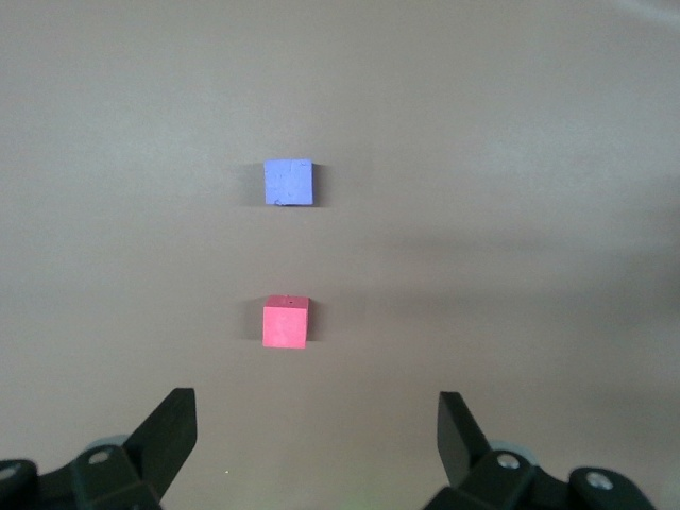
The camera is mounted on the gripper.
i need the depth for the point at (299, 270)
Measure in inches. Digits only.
24.4
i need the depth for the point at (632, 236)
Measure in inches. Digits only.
25.0
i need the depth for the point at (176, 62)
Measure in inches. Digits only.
22.2
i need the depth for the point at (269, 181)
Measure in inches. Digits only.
21.3
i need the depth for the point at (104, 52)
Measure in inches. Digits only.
22.0
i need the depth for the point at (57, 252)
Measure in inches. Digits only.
23.6
